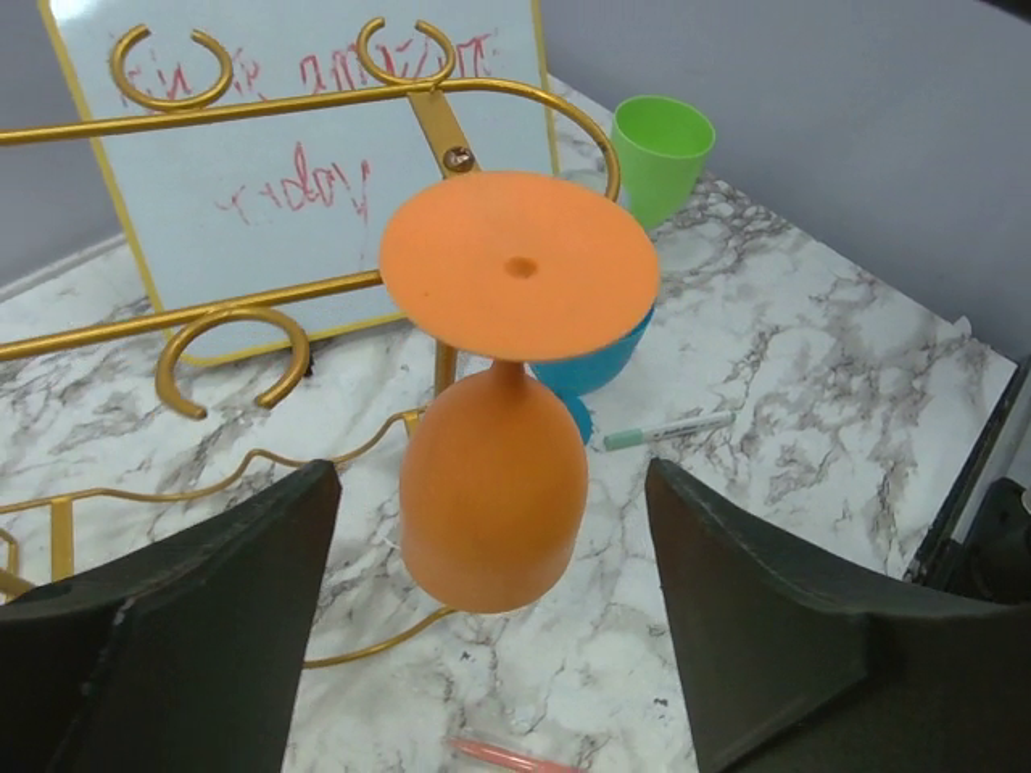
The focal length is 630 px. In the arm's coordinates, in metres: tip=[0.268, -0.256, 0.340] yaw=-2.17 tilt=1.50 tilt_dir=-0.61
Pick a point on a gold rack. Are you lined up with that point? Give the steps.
Gold rack: at (427, 92)
Going straight down, the gripper lands at: (455, 709)
Gap right in the picture: about -0.026 m
Gap up in the picture: about 0.136 m
Picture right, in the arm's axes = (cos(yaw), sin(yaw)) = (cos(-2.17), sin(-2.17)) = (-0.564, -0.826)
Picture up, in the arm's axes = (-sin(yaw), cos(yaw)) = (0.826, -0.564)
Move = gap right * picture right + gap up * picture up = -0.026 * (-0.564, -0.826) + 0.136 * (0.826, -0.564) = (0.127, -0.055) m
Target = tip + move = (0.268, -0.256) + (0.127, -0.055) = (0.395, -0.311) m
Distance to move = sqrt(0.127^2 + (-0.055)^2) = 0.138 m
Lined up (within 0.02 m)? 0.138 >= 0.02, so no
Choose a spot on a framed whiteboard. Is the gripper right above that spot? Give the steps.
Framed whiteboard: at (237, 208)
Going straight down, the gripper lands at: (455, 709)
Gap right in the picture: about -0.187 m
Gap up in the picture: about 0.324 m
Picture right, in the arm's axes = (cos(yaw), sin(yaw)) = (cos(-2.17), sin(-2.17)) = (-0.564, -0.826)
Picture up, in the arm's axes = (-sin(yaw), cos(yaw)) = (0.826, -0.564)
Move = gap right * picture right + gap up * picture up = -0.187 * (-0.564, -0.826) + 0.324 * (0.826, -0.564) = (0.373, -0.028) m
Target = tip + move = (0.268, -0.256) + (0.373, -0.028) = (0.641, -0.284) m
Distance to move = sqrt(0.373^2 + (-0.028)^2) = 0.374 m
Lined up (within 0.02 m)? 0.374 >= 0.02, so no
